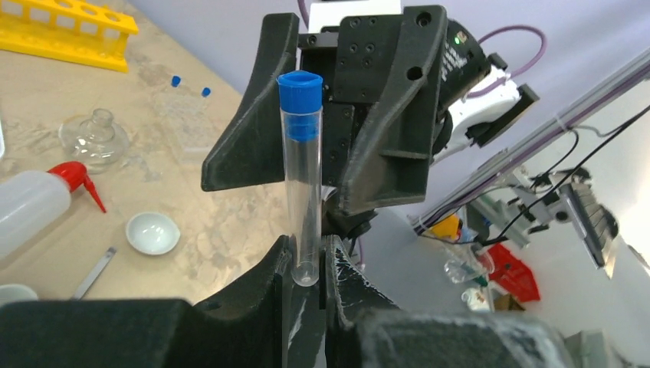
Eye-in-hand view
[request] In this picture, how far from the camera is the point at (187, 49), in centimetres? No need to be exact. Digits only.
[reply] 82
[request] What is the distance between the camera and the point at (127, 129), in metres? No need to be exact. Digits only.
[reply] 0.53
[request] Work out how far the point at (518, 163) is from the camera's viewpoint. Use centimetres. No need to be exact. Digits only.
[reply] 74
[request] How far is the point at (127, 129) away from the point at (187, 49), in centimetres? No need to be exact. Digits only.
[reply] 38
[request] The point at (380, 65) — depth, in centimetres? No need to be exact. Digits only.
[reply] 19
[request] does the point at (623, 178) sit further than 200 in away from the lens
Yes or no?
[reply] no
